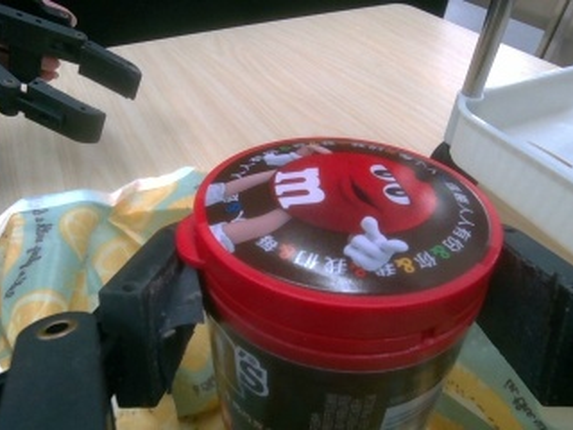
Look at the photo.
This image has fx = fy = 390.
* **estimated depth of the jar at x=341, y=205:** 7.9 cm
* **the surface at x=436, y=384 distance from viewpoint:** 7.6 cm
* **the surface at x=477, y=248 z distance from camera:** 7.2 cm
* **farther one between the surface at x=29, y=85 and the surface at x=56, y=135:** the surface at x=56, y=135
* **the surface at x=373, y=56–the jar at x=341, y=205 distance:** 44.4 cm
